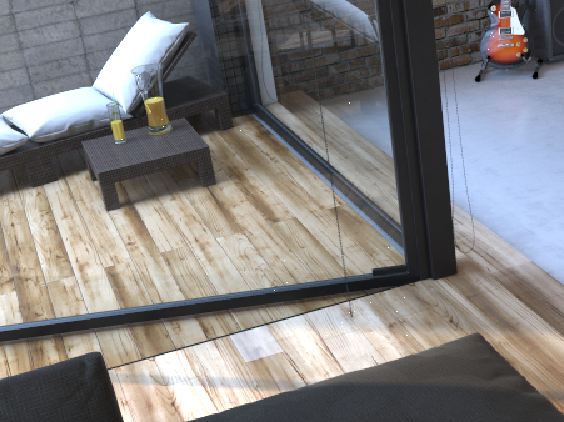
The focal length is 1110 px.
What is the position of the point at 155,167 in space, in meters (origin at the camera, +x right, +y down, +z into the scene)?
(-0.45, -0.15, 4.00)

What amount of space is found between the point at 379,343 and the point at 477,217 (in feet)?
4.95

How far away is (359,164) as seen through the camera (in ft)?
13.1

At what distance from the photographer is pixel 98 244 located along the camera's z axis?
13.5ft

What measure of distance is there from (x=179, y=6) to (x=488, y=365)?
1.69 metres

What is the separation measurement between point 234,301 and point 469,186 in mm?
1727

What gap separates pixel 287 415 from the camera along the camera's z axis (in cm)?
274

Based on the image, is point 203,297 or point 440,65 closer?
point 203,297

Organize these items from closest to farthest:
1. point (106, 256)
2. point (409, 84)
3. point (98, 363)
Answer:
point (98, 363) → point (409, 84) → point (106, 256)

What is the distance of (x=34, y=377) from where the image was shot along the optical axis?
2.49 m

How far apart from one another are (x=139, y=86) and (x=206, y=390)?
3.52 ft

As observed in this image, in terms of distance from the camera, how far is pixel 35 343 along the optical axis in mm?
4232

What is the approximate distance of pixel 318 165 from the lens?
4003mm

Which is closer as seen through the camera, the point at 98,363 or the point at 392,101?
the point at 98,363

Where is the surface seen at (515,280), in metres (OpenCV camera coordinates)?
(0.90, 0.27, 4.24)

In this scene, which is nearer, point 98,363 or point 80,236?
point 98,363

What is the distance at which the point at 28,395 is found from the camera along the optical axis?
247 centimetres

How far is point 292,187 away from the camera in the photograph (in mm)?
4034

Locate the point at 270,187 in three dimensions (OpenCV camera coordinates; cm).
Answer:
(-4, -8, 403)

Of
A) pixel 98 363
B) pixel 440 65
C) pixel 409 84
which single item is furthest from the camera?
pixel 440 65

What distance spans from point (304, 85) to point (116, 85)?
64 cm

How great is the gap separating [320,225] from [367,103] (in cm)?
49

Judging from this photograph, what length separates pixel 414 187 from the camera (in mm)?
3998
